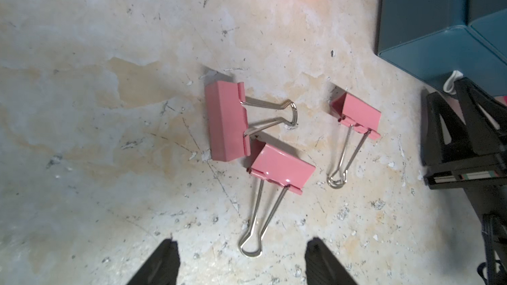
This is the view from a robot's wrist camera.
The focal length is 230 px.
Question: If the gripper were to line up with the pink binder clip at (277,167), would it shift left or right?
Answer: Right

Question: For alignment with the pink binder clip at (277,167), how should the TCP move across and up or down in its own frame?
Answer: 23 millimeters right; 20 millimeters down

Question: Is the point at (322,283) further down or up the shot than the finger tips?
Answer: Down

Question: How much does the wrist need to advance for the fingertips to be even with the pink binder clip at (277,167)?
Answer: 76 millimeters

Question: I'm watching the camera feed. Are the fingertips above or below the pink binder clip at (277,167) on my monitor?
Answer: Below

